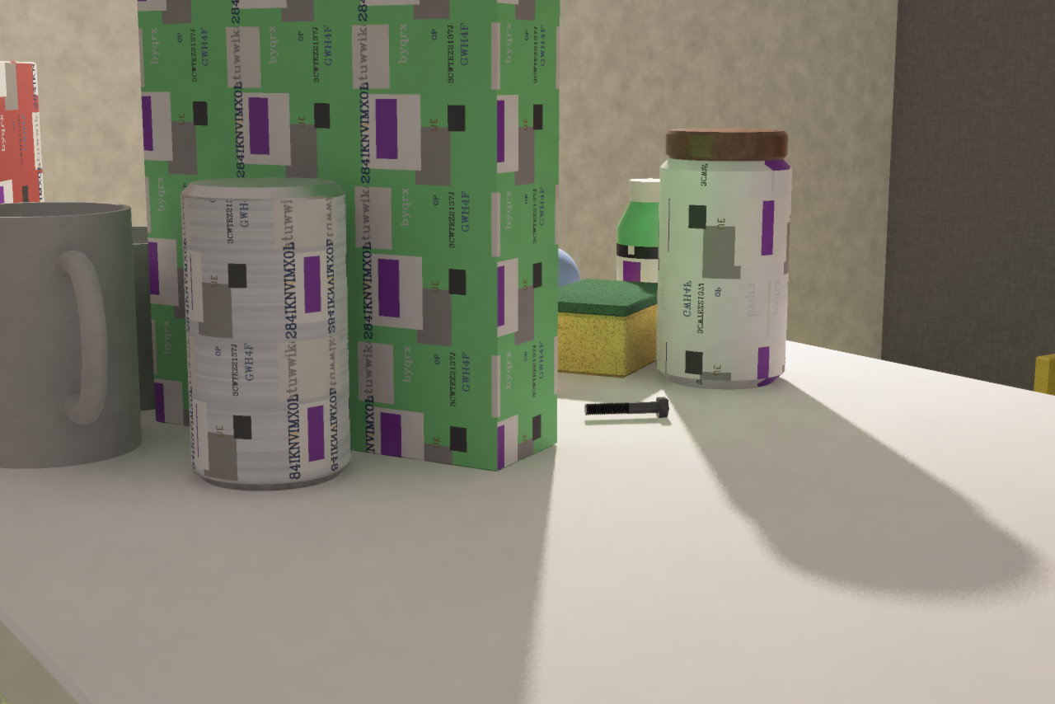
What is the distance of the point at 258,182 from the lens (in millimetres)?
599

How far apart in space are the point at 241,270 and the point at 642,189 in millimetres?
411

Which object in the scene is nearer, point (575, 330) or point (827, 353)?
point (575, 330)

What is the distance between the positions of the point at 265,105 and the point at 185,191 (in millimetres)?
80

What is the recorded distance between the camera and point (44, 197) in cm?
360.7

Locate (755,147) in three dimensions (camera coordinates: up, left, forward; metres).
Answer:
(0.106, -0.118, 0.767)

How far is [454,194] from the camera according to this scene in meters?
0.613

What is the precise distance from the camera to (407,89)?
615 mm

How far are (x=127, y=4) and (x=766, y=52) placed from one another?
2.088 m

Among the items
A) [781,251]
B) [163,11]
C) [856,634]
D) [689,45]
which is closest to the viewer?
[856,634]

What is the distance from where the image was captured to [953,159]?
4900 mm

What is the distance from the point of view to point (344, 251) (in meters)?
0.603

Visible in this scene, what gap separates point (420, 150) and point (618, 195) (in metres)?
3.950

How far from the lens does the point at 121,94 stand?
3.668 metres

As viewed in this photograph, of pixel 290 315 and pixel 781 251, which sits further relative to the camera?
pixel 781 251

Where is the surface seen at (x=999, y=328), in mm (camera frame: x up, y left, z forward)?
(76, -1536, 4806)

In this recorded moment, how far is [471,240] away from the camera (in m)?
0.612
